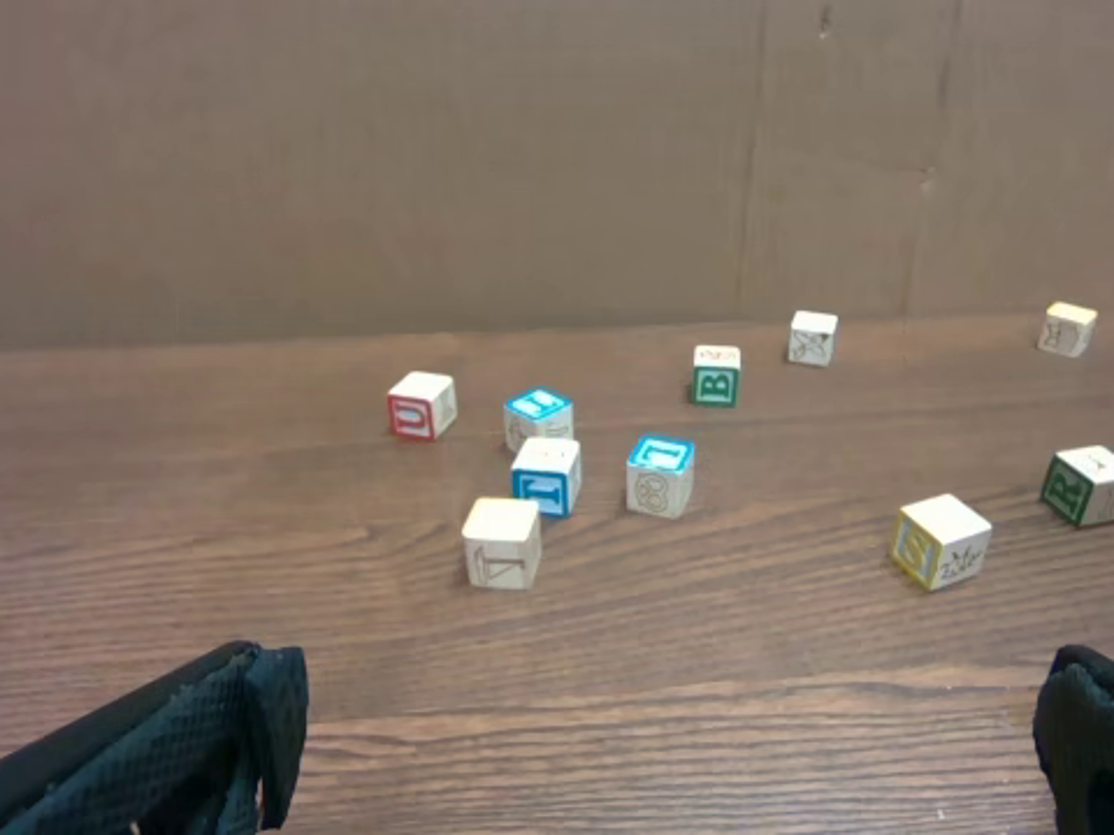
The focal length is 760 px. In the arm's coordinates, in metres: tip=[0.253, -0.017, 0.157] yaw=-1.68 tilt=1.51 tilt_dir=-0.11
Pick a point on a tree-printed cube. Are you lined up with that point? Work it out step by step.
Tree-printed cube: at (718, 358)
Going straight down, the gripper lands: below the image
Gap right in the image: about 0.053 m
Gap up in the image: about 0.388 m
Image right, in the arm's axes = (cos(yaw), sin(yaw)) = (cos(-1.68), sin(-1.68)) = (-0.109, -0.994)
Image up, in the arm's axes = (-sin(yaw), cos(yaw)) = (0.994, -0.109)
Move = gap right * image right + gap up * image up = 0.053 * (-0.109, -0.994) + 0.388 * (0.994, -0.109) = (0.380, -0.095) m
Target = tip + move = (0.253, -0.017) + (0.380, -0.095) = (0.633, -0.112) m
Distance to move = sqrt(0.380^2 + (-0.095)^2) = 0.392 m
Lined up (within 0.02 m)? 0.392 >= 0.02, so no
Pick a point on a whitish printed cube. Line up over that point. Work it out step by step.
Whitish printed cube: at (941, 541)
Going straight down, the gripper lands: below the image
Gap right in the image: about 0.139 m
Gap up in the image: about 0.202 m
Image right, in the arm's axes = (cos(yaw), sin(yaw)) = (cos(-1.68), sin(-1.68)) = (-0.109, -0.994)
Image up, in the arm's axes = (-sin(yaw), cos(yaw)) = (0.994, -0.109)
Move = gap right * image right + gap up * image up = 0.139 * (-0.109, -0.994) + 0.202 * (0.994, -0.109) = (0.186, -0.160) m
Target = tip + move = (0.253, -0.017) + (0.186, -0.160) = (0.439, -0.177) m
Distance to move = sqrt(0.186^2 + (-0.160)^2) = 0.245 m
Already lined up (within 0.02 m)? 0.245 >= 0.02, so no
